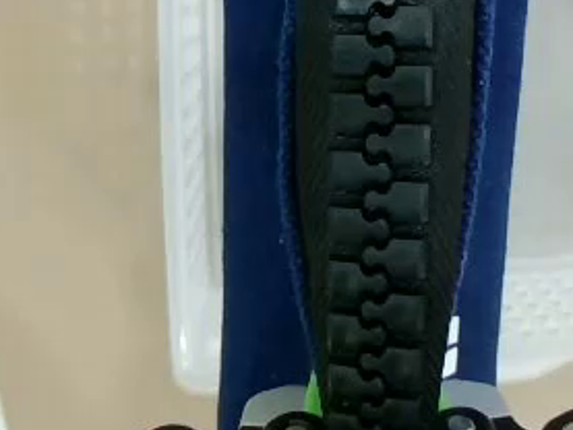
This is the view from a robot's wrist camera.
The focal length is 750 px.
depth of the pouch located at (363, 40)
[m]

Approximately 0.084 meters

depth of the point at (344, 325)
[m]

Approximately 0.095 meters

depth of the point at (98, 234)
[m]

Approximately 0.338 meters

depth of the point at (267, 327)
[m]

Approximately 0.153 meters

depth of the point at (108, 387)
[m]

Approximately 0.359 meters

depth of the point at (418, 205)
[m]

Approximately 0.088 meters

